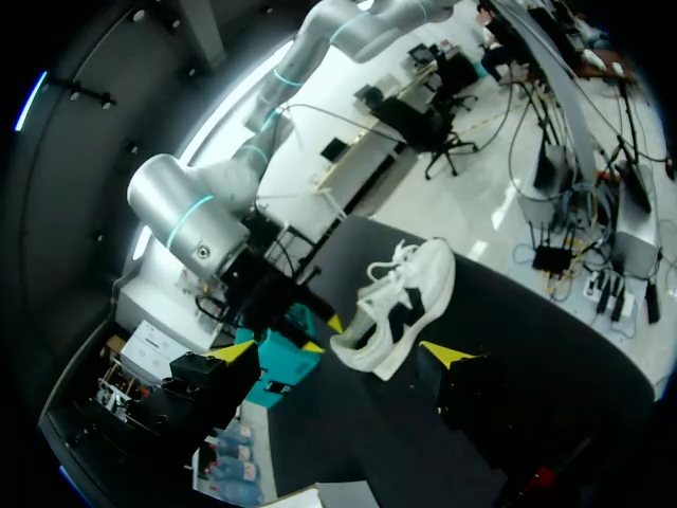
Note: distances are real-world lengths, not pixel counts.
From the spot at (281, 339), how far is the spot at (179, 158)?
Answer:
Around 2.915 metres.
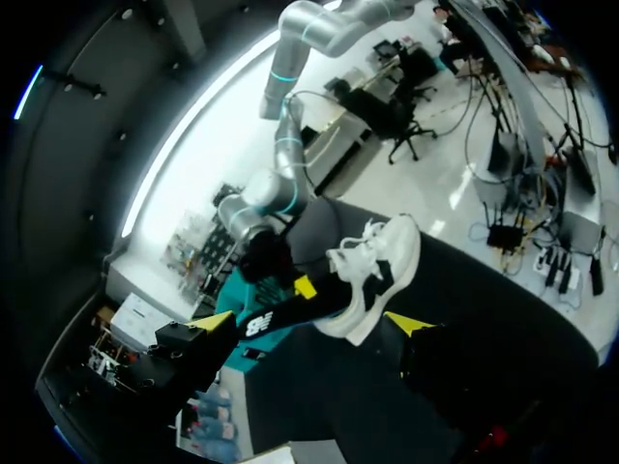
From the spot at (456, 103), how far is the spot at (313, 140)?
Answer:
Around 2.049 metres.
